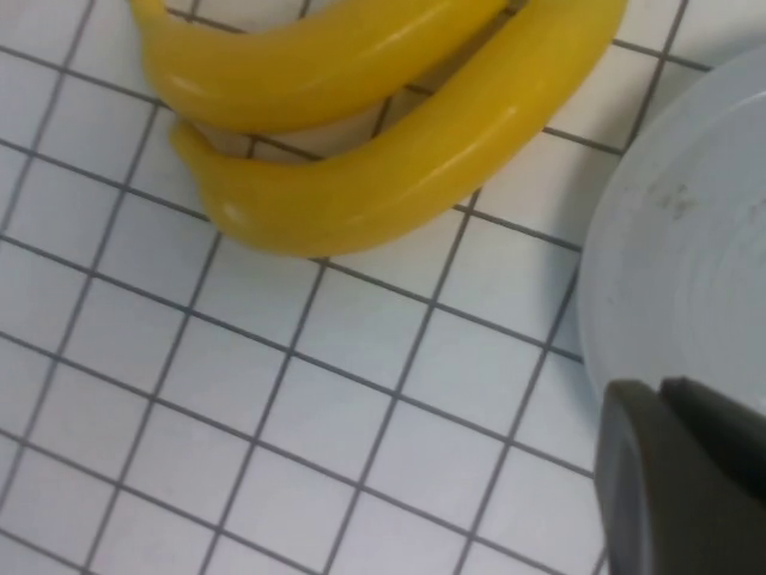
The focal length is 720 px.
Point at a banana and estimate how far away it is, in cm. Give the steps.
Location: (350, 203)
Endpoints: (207, 209), (585, 76)
Span in the image = √((585 - 207)² + (209 - 76)²) = 401 px
Physical span ≈ 15.1 cm
Distance = focal length · physical span / span in the image = 720 · 15.1 / 401 = 27.1 cm
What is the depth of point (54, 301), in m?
0.33
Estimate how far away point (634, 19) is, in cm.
28.7
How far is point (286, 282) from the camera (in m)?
0.31
